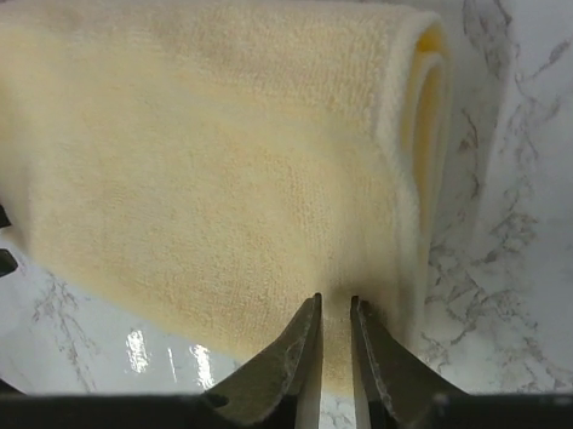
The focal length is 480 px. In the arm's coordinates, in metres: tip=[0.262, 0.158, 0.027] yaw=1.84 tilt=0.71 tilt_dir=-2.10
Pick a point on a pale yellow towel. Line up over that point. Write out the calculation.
Pale yellow towel: at (211, 160)
Spot straight below the gripper: (337, 307)
Gap right in the image ≈ -0.051 m
Gap up in the image ≈ 0.041 m
Image right, in the arm's axes = (cos(yaw), sin(yaw)) = (cos(1.84), sin(1.84)) = (-0.266, 0.964)
Image up, in the arm's axes = (-sin(yaw), cos(yaw)) = (-0.964, -0.266)
Move = gap right × image right + gap up × image up = -0.051 × (-0.266, 0.964) + 0.041 × (-0.964, -0.266) = (-0.026, -0.060) m
Target = tip + move = (0.262, 0.158) + (-0.026, -0.060) = (0.236, 0.098) m
Length of the move = √((-0.026)² + (-0.060)²) = 0.065 m
Lined up already (within 0.02 m)? 0.065 ≥ 0.02, so no
